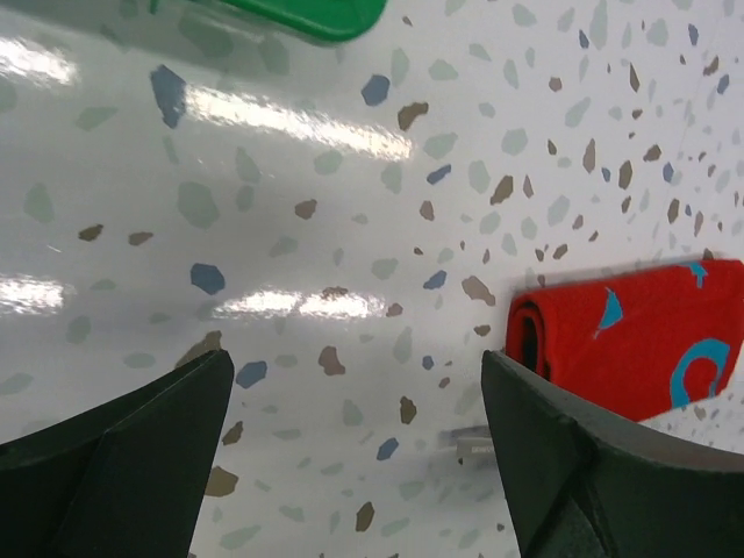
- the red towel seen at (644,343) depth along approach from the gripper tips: 10.4 cm
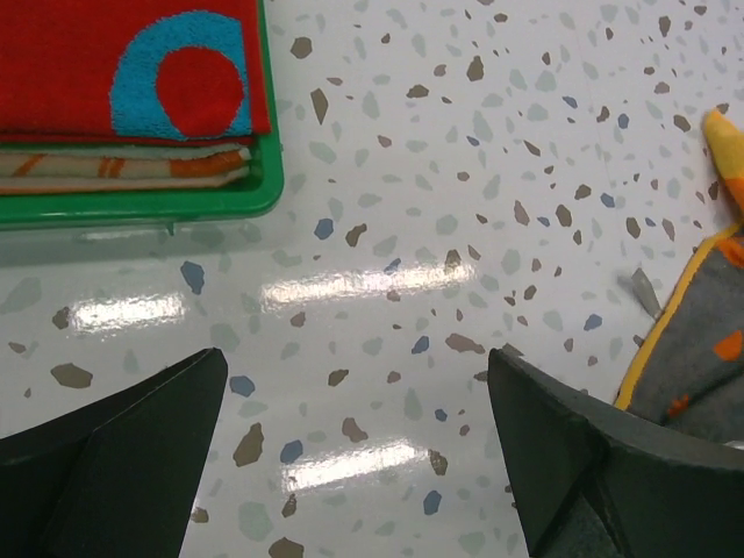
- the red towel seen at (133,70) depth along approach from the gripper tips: 13.8 cm
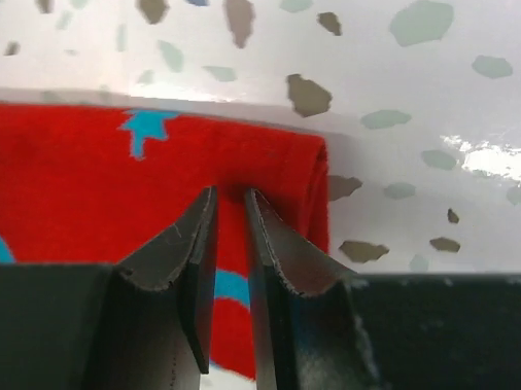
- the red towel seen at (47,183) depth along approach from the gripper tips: 3.8 cm
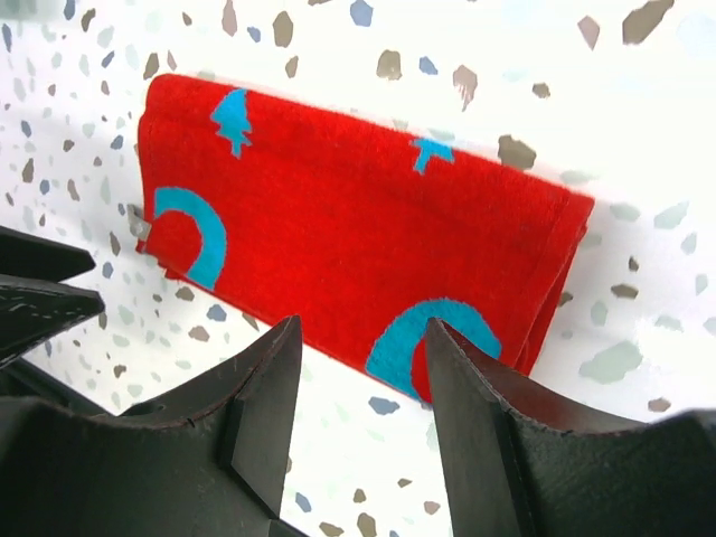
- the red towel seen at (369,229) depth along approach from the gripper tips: 8.0 cm
